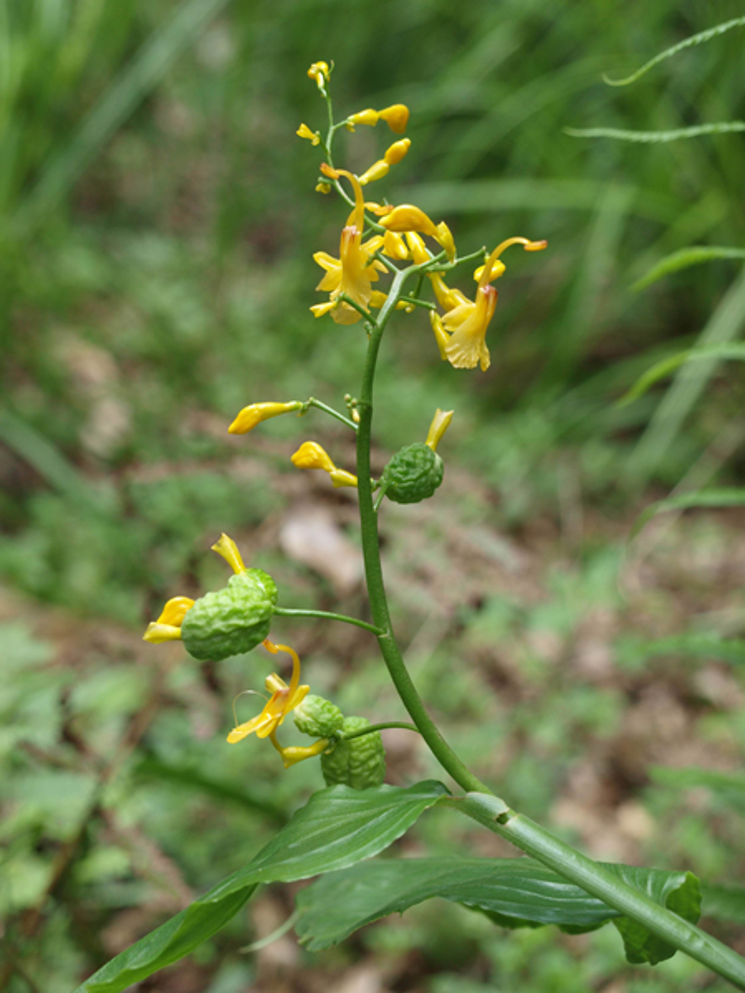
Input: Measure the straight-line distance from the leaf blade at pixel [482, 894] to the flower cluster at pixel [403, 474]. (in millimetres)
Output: 78 millimetres
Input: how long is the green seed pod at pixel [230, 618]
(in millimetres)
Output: 18 millimetres
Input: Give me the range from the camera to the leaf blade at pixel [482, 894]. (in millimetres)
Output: 195 millimetres
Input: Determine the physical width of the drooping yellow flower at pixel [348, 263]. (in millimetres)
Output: 12 millimetres
